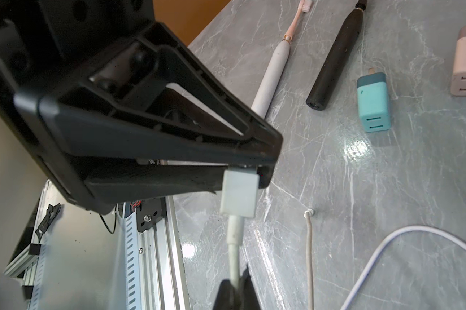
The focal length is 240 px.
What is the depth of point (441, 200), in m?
0.216
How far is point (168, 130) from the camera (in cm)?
9.0
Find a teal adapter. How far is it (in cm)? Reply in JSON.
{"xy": [373, 103], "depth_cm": 24.2}
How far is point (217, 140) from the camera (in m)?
0.095
